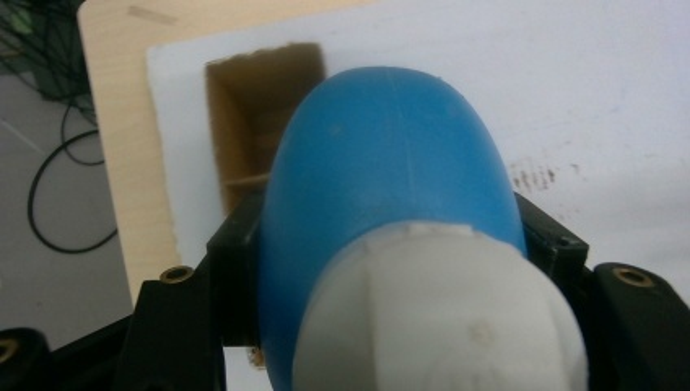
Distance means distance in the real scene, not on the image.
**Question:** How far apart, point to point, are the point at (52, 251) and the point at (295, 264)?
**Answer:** about 145.5 cm

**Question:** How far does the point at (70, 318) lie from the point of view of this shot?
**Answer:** about 116.0 cm

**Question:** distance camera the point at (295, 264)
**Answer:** about 8.1 cm

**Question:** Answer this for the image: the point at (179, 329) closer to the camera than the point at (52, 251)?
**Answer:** yep

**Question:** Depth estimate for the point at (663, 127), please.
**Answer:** about 45.0 cm

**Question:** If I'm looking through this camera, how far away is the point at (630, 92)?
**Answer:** about 45.1 cm

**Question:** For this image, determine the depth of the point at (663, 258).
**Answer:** about 44.6 cm

